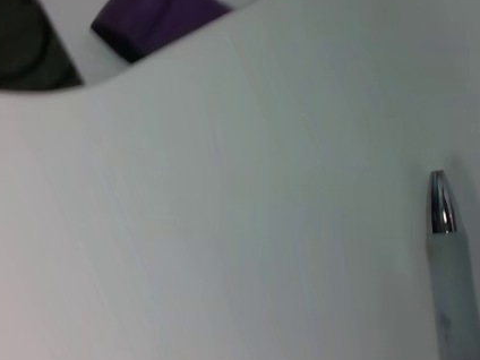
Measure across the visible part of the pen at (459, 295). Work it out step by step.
True span ≈ 1.1 cm
Endpoints: (434, 299), (475, 293)
Apparent span = √((475 − 434)² + (299 − 293)²) = 41 px
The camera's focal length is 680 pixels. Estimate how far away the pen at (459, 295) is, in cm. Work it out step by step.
Depth = focal length × true span ÷ apparent span = 680 × 1.1 ÷ 41 = 18.2 cm
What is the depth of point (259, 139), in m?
0.194
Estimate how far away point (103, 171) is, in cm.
19.2
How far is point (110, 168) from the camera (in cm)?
19.2
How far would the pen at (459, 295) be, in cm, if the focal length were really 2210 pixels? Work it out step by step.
Depth = focal length × true span ÷ apparent span = 2210 × 1.1 ÷ 41 = 59.3 cm
